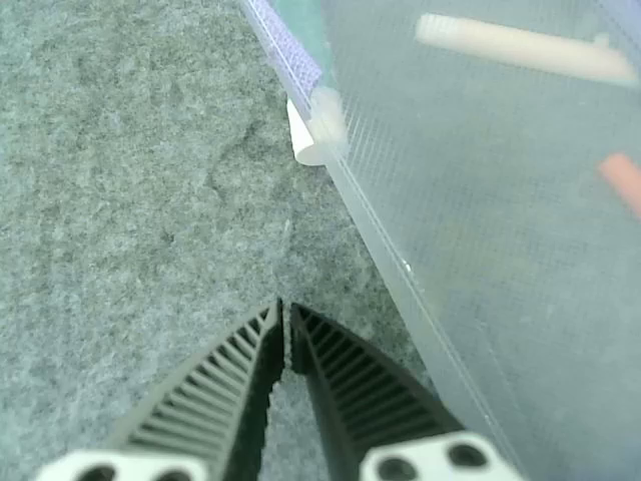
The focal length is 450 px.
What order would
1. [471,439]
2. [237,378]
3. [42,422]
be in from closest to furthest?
1. [471,439]
2. [237,378]
3. [42,422]

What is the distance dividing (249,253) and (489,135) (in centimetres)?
9.5

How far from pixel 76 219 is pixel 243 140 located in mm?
70

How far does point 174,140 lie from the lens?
17.7 cm

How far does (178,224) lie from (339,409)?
0.340 feet

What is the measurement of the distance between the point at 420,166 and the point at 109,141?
4.76 inches

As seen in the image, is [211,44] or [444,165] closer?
[444,165]

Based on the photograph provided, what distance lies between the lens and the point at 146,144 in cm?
17.8

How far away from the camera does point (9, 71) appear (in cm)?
19.3

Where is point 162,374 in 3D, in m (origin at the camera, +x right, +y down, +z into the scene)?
(-0.053, 0.045, 0.154)

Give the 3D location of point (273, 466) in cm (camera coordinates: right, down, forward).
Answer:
(-1.4, 7.1, 14.3)

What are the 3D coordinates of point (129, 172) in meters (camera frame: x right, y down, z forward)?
(-0.073, -0.027, 0.175)

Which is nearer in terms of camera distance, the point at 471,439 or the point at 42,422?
the point at 471,439

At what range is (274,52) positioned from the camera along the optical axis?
0.601 feet

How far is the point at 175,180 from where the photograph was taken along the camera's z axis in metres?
0.17

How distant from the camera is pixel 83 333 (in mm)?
160

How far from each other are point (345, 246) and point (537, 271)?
0.208ft

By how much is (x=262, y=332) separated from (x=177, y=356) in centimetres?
5.7

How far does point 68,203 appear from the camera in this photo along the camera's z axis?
17.4 cm

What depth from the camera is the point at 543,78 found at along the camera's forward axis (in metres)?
0.16

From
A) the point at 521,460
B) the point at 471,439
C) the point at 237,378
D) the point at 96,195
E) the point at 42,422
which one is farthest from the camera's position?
the point at 96,195

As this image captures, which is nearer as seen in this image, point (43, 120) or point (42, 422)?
point (42, 422)

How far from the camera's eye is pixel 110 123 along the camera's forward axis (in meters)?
0.18
